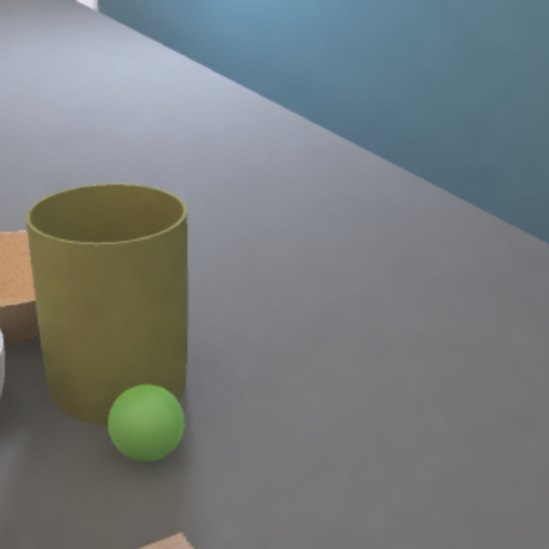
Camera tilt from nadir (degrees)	64
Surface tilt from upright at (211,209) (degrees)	90
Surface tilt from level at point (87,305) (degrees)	89
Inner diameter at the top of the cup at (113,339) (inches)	4
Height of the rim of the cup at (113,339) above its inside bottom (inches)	5
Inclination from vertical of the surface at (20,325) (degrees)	37
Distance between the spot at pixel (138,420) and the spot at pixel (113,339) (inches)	2
